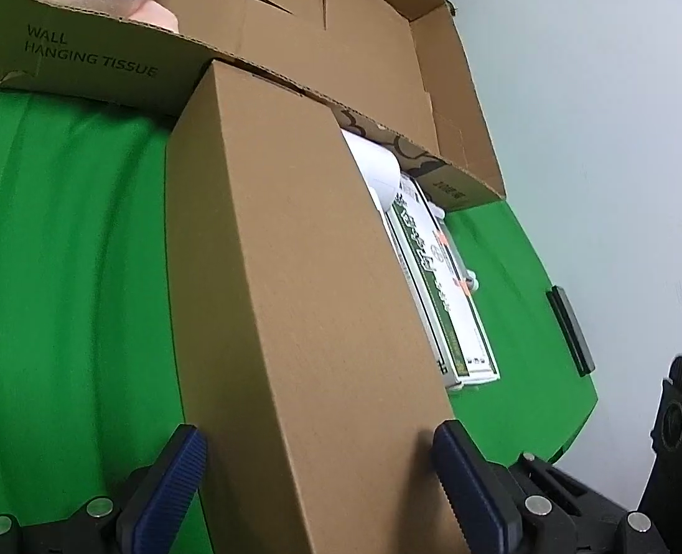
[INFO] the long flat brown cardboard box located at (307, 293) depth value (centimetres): 12.1
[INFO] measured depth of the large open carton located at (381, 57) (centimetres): 40.2
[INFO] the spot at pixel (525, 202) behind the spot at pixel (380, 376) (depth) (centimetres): 68.9
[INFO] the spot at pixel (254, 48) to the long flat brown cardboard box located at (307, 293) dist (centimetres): 25.3
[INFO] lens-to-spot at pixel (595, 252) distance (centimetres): 67.7
